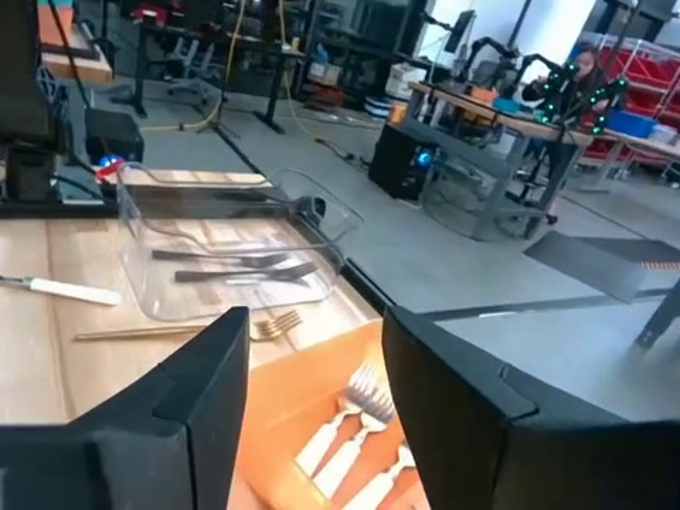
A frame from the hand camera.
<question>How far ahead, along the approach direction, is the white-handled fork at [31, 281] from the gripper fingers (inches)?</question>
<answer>About 12.6 in.</answer>
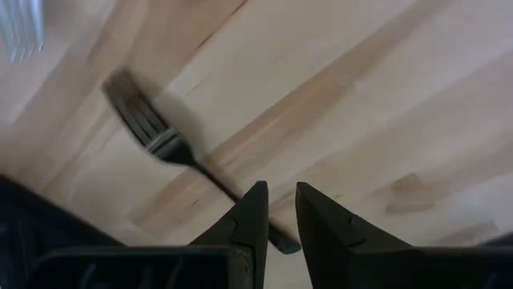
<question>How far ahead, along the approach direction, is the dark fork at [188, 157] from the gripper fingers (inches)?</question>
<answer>About 1.8 in.</answer>
